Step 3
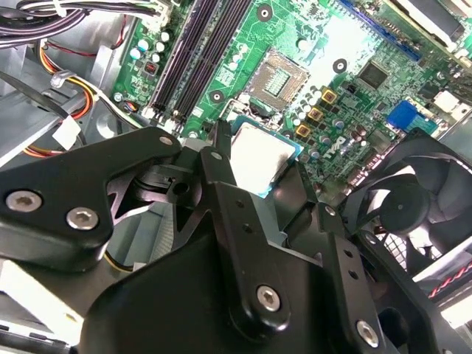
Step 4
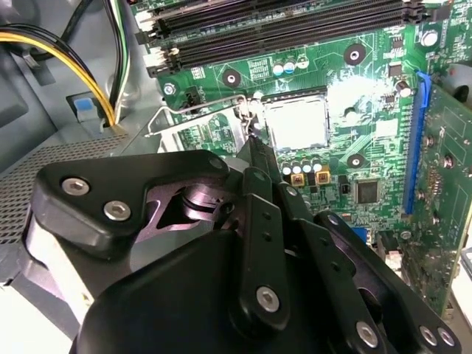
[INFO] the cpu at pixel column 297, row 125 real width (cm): 3.8
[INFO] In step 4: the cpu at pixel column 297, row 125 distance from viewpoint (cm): 19.3
